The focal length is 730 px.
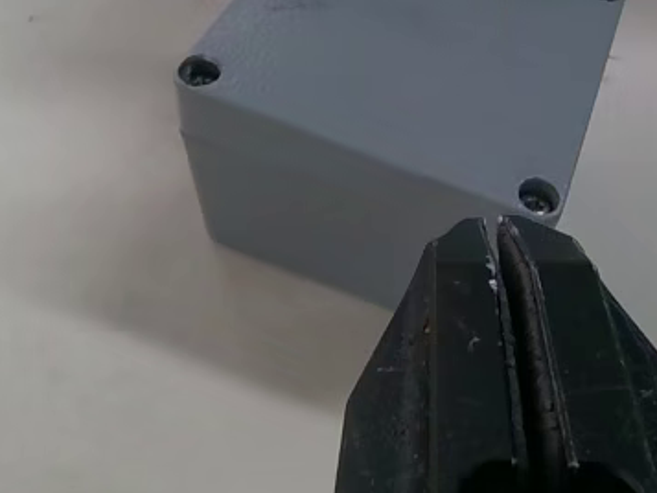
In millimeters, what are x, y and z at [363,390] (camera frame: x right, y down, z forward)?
(3, 13, 69)

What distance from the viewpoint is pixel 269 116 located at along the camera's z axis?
132 mm

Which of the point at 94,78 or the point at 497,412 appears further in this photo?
the point at 94,78

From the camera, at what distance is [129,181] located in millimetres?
185

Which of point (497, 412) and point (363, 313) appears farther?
point (363, 313)

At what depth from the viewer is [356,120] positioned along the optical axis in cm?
13.2

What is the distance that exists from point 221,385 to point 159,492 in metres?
0.024

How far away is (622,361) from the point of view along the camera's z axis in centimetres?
6.4

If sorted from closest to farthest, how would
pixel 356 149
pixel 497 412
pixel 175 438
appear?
pixel 497 412, pixel 356 149, pixel 175 438

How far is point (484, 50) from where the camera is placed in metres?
0.142

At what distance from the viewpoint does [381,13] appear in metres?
0.146

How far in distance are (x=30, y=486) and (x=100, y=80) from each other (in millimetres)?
104

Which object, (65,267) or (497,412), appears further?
(65,267)

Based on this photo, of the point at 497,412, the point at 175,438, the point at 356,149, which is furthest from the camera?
the point at 175,438

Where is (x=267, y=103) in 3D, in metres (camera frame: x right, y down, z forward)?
(-0.011, -0.026, 0.132)

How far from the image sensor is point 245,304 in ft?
0.560

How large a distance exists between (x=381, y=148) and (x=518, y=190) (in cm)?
2.5

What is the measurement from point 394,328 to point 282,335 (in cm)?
9.4

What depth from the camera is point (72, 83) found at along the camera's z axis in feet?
0.654

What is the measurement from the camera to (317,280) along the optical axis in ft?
0.570

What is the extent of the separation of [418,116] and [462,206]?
1.9cm

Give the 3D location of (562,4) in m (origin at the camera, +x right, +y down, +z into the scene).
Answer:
(0.051, -0.053, 0.151)

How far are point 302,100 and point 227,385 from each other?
6.5 centimetres
